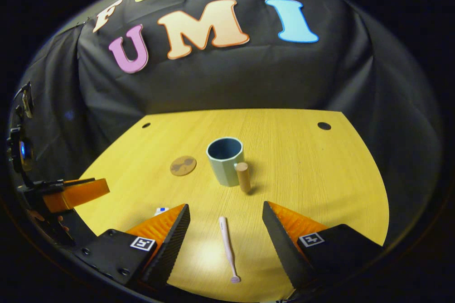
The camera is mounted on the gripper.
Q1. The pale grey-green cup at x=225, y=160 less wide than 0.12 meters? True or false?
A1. True.

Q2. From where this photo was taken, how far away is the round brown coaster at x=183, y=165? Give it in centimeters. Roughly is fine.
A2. Depth: 40 centimeters.

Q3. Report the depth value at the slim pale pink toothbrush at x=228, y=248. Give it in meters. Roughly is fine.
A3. Roughly 0.19 meters from the viewpoint.

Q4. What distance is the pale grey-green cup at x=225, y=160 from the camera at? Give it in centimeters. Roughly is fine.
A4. The depth is 26 centimeters.

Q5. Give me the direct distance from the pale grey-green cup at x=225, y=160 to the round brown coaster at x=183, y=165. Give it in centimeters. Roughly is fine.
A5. That's roughly 19 centimeters.

